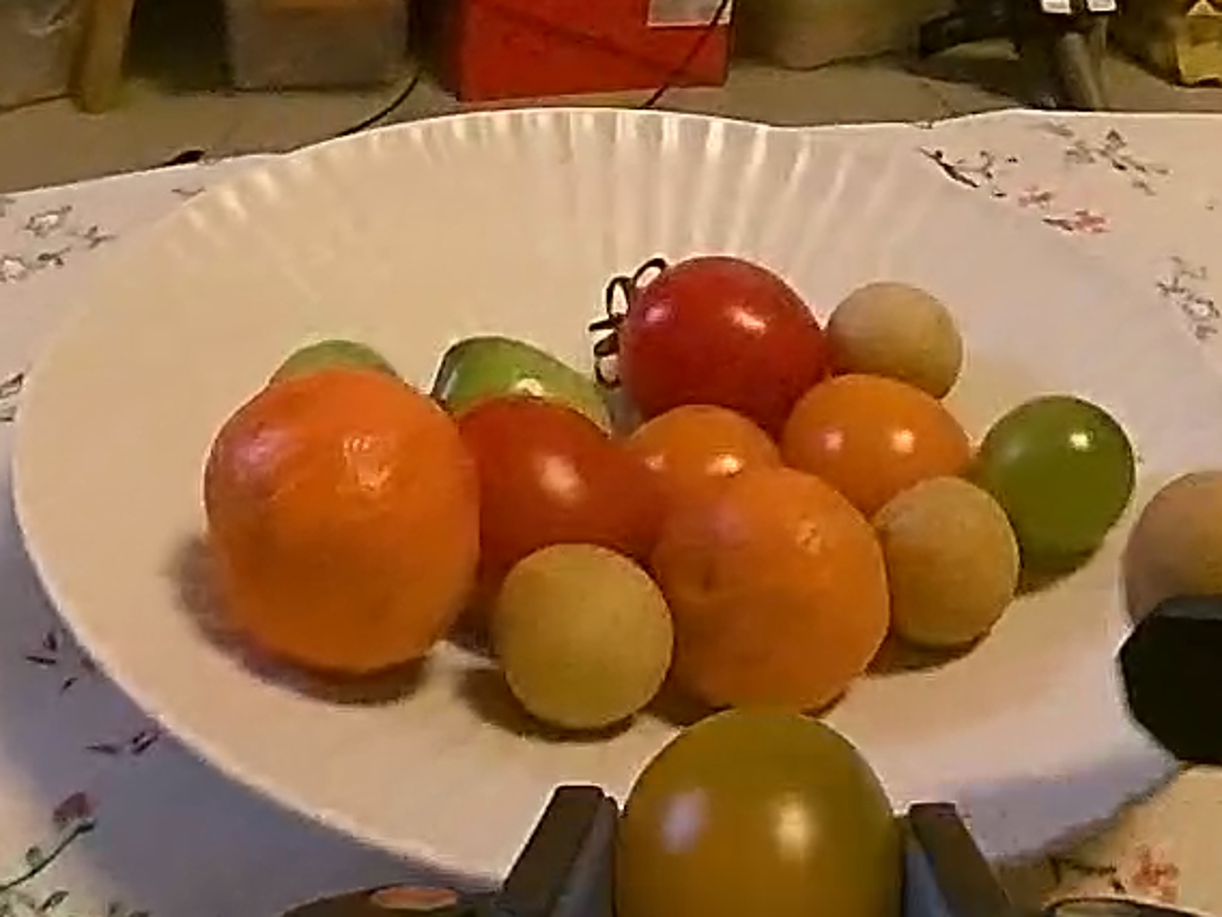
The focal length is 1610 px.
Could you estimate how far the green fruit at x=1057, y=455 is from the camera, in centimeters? Approximately 25.8 cm.
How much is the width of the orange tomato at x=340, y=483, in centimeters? roughly 3.8 cm
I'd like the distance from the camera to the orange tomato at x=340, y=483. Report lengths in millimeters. That's 209 mm.
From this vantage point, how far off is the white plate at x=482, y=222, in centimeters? About 32.4 cm.
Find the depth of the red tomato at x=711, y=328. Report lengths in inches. That's 11.3 in.
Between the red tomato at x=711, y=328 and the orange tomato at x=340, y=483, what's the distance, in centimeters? Just about 9.5 cm.
